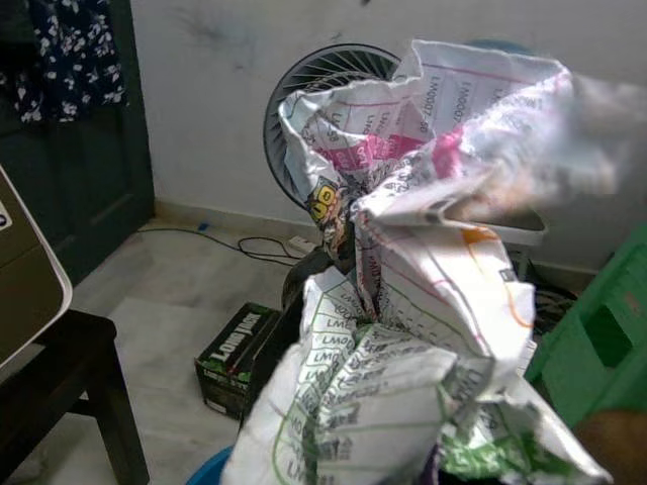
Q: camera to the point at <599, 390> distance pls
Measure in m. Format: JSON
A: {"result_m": 0.83}
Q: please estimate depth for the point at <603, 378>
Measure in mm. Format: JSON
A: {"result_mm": 836}
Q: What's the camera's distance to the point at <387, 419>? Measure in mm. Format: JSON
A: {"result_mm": 65}
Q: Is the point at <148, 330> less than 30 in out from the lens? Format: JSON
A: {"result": false}
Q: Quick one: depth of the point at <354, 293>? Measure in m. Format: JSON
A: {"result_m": 0.08}
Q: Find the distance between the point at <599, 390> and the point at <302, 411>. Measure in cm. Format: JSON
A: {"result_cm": 99}
